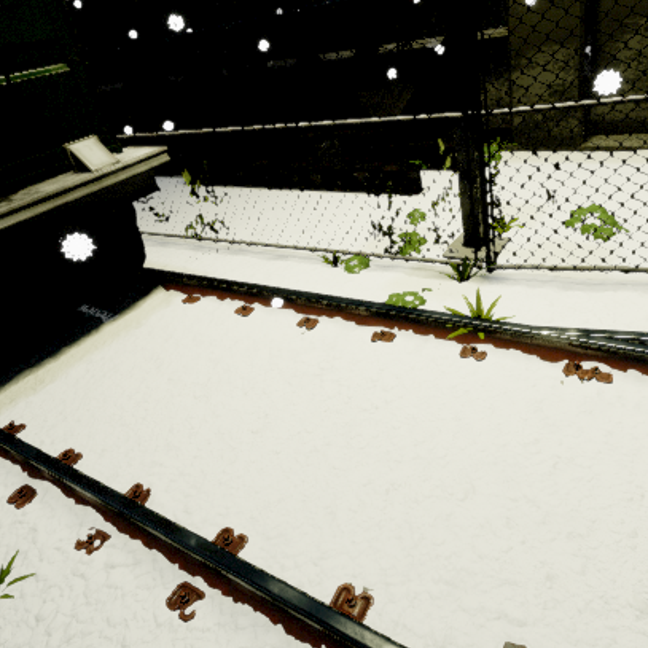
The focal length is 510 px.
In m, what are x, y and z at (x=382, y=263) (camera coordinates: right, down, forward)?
(0.60, -0.64, 5.11)

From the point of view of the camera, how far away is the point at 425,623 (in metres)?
2.25

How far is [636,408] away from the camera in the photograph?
289cm

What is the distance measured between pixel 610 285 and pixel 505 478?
2177 millimetres

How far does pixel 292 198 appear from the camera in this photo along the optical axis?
7.66m

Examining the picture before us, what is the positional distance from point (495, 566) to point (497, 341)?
1544 mm

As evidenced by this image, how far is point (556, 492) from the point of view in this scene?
260cm

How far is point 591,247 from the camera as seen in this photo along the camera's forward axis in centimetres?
472

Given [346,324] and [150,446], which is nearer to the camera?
[150,446]

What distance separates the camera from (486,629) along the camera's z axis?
2.18 metres

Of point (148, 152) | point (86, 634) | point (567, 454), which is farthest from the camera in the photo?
point (148, 152)

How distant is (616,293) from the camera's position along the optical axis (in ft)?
12.7

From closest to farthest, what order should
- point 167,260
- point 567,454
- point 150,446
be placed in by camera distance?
point 567,454 < point 150,446 < point 167,260

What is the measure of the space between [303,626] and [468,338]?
2.08m

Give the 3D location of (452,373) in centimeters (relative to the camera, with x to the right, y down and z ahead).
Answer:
(86, 30, 341)

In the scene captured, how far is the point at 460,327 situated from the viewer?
3.63 meters

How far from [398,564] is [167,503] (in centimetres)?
133

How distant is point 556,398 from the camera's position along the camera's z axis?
121 inches

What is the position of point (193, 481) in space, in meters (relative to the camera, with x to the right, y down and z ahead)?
(-0.75, 0.89, 3.14)

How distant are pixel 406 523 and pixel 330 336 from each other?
5.59 feet

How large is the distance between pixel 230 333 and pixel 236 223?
3.22 m

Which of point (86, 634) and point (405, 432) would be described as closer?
point (86, 634)

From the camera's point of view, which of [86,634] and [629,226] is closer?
[86,634]
